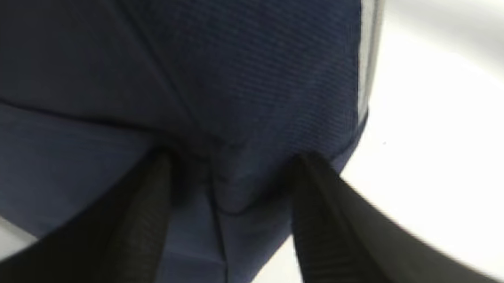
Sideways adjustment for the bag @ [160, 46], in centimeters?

left: 1.5

